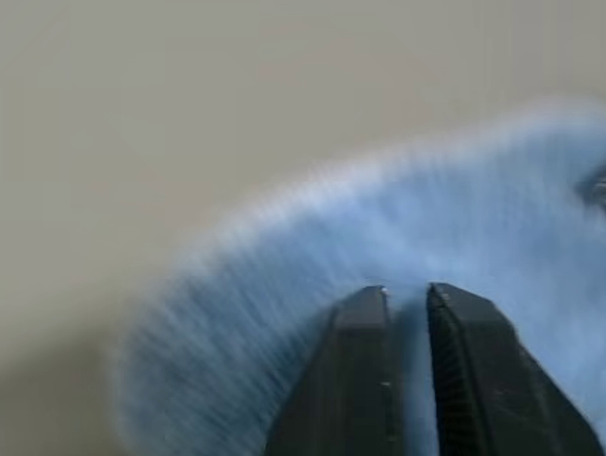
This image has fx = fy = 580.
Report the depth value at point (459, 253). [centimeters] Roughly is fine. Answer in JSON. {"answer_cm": 11}
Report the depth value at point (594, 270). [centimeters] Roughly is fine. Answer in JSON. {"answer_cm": 12}
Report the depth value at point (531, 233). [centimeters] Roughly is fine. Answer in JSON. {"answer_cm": 12}
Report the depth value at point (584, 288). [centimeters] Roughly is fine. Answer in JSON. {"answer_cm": 12}
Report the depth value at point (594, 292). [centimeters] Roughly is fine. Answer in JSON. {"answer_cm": 12}
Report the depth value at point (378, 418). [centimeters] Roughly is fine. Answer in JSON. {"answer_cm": 7}
